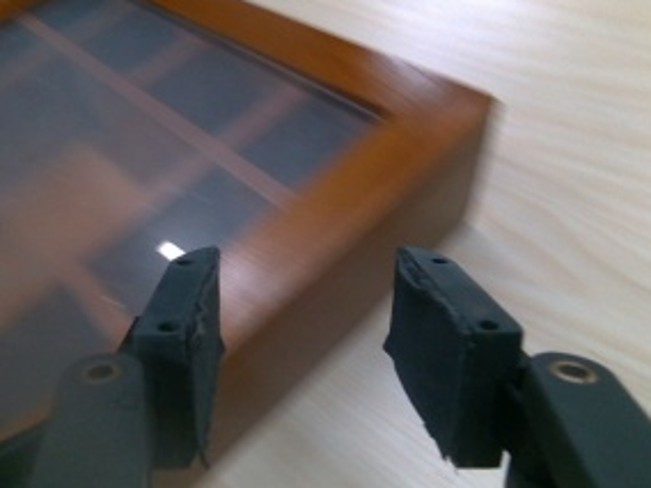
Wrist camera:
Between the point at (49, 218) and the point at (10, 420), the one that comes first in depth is the point at (10, 420).
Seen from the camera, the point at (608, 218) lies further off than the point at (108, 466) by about 6 inches.
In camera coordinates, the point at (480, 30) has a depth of 11 inches.
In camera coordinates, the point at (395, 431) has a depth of 7 inches.
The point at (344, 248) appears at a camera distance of 6 inches.
